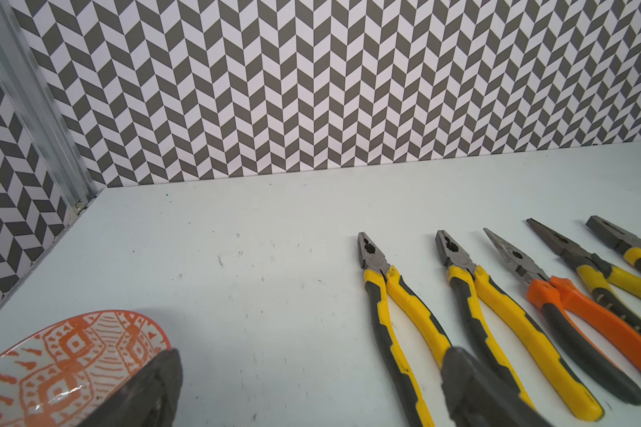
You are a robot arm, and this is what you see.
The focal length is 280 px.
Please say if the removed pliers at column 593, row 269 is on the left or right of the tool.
Right

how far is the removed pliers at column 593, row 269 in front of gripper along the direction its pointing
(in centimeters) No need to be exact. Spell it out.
Fourteen centimetres

